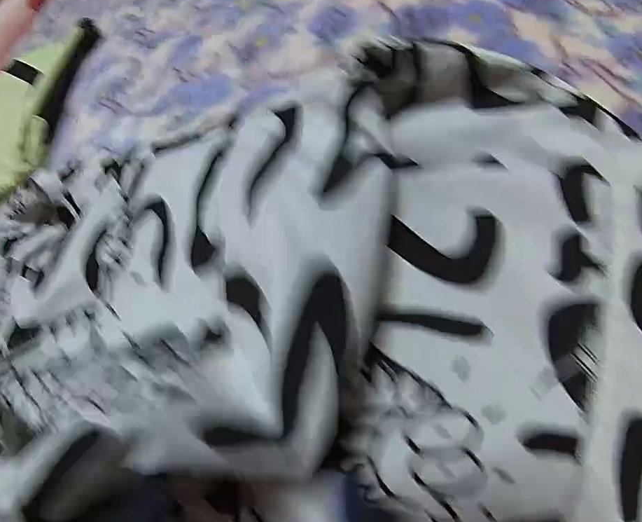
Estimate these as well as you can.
Question: Kindly provide the distance between the surface at x=215, y=83 and the point at x=1, y=138. Answer in mm. Roughly is fine.
Answer: 369 mm

Question: Tell me if the point at x=1, y=138 is farther away than the surface at x=215, y=83.
Answer: yep

Question: How far from the camera would you say the surface at x=299, y=483 is in mm? Roughly is fine.
Answer: 180 mm

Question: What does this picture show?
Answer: A blurry close view of crumpled white fabric with bold black markings lying on a purple and cream floral surface, with a lime-green and black item at the upper left.

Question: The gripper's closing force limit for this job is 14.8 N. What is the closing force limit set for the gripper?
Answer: 14.8 N

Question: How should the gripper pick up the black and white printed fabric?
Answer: Pinch a loose edge or fold gently and lift slowly so the fabric doesn't snag or bunch up.

